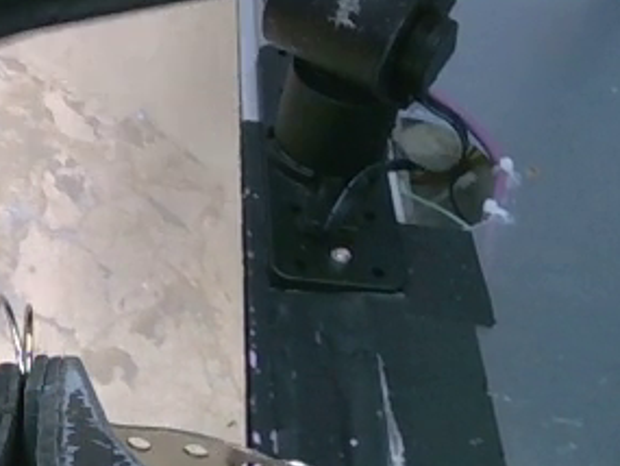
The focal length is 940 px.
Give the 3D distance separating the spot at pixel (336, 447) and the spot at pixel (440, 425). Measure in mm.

about 50 mm

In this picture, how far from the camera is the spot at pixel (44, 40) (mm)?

about 589 mm

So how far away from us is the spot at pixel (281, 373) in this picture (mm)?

about 450 mm

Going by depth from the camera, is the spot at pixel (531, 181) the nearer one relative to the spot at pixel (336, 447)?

nope

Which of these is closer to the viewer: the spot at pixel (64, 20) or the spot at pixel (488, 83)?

the spot at pixel (64, 20)

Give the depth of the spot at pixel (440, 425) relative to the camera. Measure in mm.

about 447 mm

